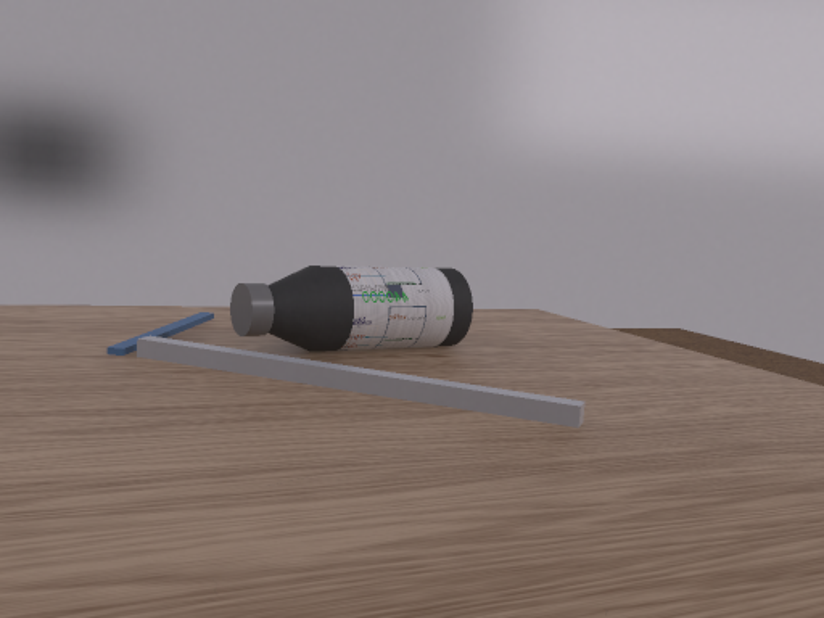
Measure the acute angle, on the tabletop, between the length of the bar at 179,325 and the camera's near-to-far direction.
6 degrees.
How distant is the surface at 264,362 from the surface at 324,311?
2.6 inches.
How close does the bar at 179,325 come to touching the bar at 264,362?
0.3 inches.
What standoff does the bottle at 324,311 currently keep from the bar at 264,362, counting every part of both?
1.0 inches.
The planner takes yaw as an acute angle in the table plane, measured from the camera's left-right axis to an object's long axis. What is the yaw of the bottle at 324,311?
34 degrees.
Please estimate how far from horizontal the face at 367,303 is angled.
74 degrees.
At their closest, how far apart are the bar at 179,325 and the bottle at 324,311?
1.8 inches.
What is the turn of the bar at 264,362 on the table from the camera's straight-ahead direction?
70 degrees.
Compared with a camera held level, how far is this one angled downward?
8 degrees.
